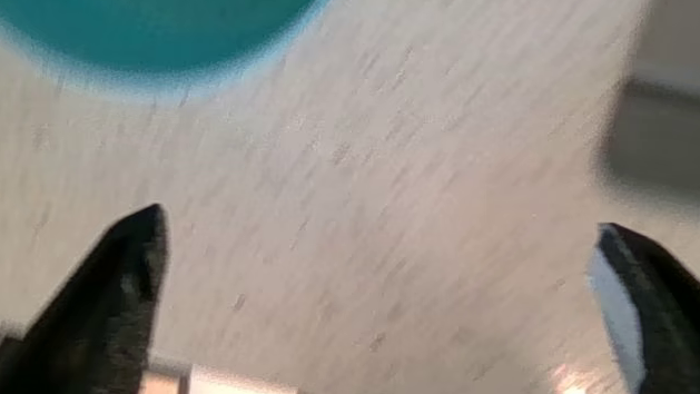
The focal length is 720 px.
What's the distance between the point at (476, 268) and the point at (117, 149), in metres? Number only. 0.130
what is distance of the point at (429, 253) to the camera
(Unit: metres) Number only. 0.248
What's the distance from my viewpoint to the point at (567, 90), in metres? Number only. 0.240
